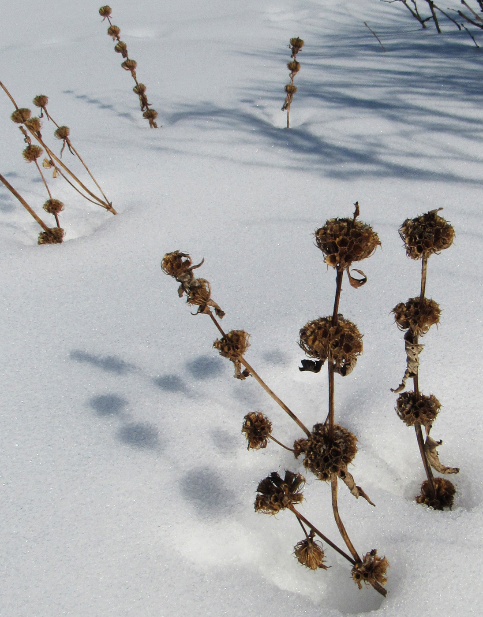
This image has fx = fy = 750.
real distance the spiky seed pod @ (327, 451) to the tuberous jerusalem sage @ (417, 326): 10.9 centimeters
depth reading for the tuberous jerusalem sage @ (417, 326): 53.0 centimeters
the curved stem @ (340, 522) z distance from camera: 54.3 centimeters
the spot at pixel (27, 420) depth from viewpoint: 71.1 centimeters
depth to the dried flower cluster @ (129, 66): 140.1 centimeters
which farther the spot at pixel (173, 336) vs the brown stem @ (263, 384): the spot at pixel (173, 336)
foreground pick, the spot at pixel (398, 358) vs the dried plant @ (325, 435): the dried plant @ (325, 435)
the spiky seed pod @ (327, 451) depth estimate: 53.6 centimeters
